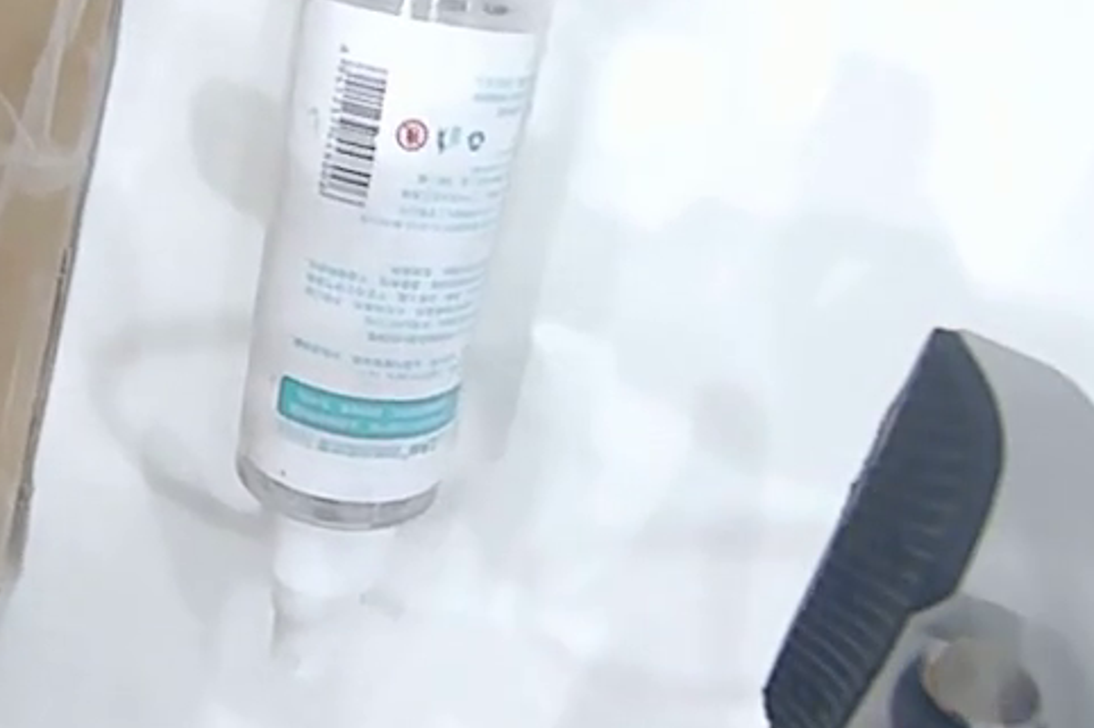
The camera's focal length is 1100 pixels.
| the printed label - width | 3.6 centimetres |
